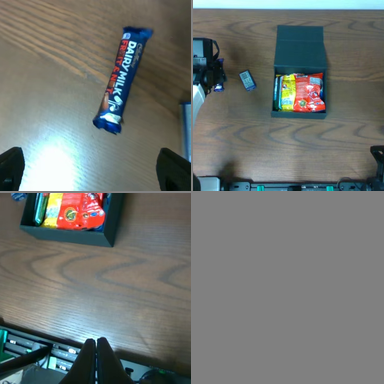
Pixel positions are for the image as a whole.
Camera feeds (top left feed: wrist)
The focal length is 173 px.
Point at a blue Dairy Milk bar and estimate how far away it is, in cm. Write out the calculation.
Location: (121, 79)
Opposite edges: (105, 130), (138, 27)
Span in the image = √((138 - 105)² + (130 - 27)²) = 108 px
Real span ≈ 14.5 cm
Depth = focal length · real span / span in the image = 173 · 14.5 / 108 = 23.2 cm
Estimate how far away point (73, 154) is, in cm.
24.4
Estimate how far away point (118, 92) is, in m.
0.22
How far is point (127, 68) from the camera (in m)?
0.22
